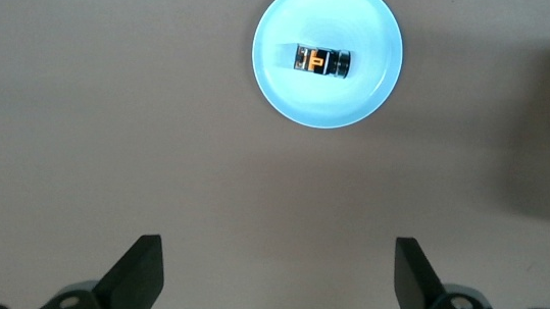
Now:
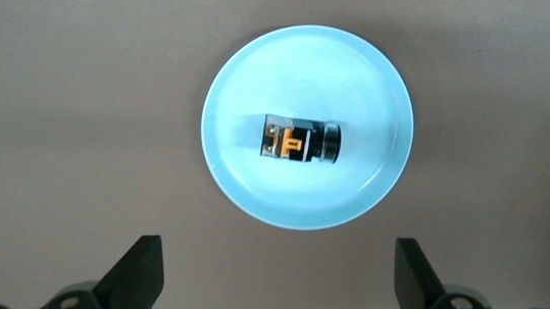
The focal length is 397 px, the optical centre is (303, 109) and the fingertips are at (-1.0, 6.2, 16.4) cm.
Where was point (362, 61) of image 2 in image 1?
[368, 6]
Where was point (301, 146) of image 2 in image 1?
[322, 63]
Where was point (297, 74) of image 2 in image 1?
[320, 15]
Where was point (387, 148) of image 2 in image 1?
[383, 71]
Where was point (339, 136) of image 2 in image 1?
[349, 59]
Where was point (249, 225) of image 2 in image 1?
[283, 127]
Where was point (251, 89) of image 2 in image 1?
[287, 24]
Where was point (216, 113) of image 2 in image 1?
[263, 41]
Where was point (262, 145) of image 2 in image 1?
[295, 62]
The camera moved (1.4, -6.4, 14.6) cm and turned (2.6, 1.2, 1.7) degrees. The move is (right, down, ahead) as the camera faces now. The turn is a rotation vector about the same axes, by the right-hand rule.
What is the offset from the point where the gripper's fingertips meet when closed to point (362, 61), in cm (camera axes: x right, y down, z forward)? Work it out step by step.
Same point in image 1: (368, 6)
Lens distortion: small
Corrected for the turn = (368, 6) rotated by (-2.6, -1.2, -1.7) degrees = (356, 24)
Parallax in y = 24 - 61 = -37 px
Pixels from centre = 24 - 109 = -85 px
Depth = (focal length * move down - pixels from centre * move ahead) / parallax = (397 * (-6.4) - (-85) * 14.6) / (-37) = (-2540.8 - (-1241)) / (-37) = -1299.8 / (-37) = 35.1 cm
Right of the camera = (x - centre x) * depth / focal length = (362 - 303) * 35.1 / 397 = 5.2 cm
Down from the camera = (y - centre y) * depth / focal length = (61 - 109) * 35.1 / 397 = -4.2 cm
From the fingertips = (right, down, depth) - fingertips = (5.2, -4.2, 35.1) - (-1.0, 6.2, 16.4) = (6.2, -10.4, 18.7) cm
Between the fingers? no
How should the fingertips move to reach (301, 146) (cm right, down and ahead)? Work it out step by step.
Same point in image 1: (322, 63)
Lens distortion: small
Corrected for the turn = (322, 63) rotated by (-2.6, -1.2, -1.7) degrees = (313, 81)
Parallax in y = 81 - 146 = -65 px
Pixels from centre = 81 - 109 = -28 px
Depth = (focal length * move down - pixels from centre * move ahead) / parallax = (397 * (-6.4) - (-28) * 14.6) / (-65) = (-2540.8 - (-408.8)) / (-65) = -2132 / (-65) = 32.8 cm
Right of the camera = (x - centre x) * depth / focal length = (301 - 303) * 32.8 / 397 = -0.2 cm
Down from the camera = (y - centre y) * depth / focal length = (146 - 109) * 32.8 / 397 = 3.1 cm
From the fingertips = (right, down, depth) - fingertips = (-0.2, 3.1, 32.8) - (-1.0, 6.2, 16.4) = (0.8, -3.1, 16.4) cm
Between the fingers? no
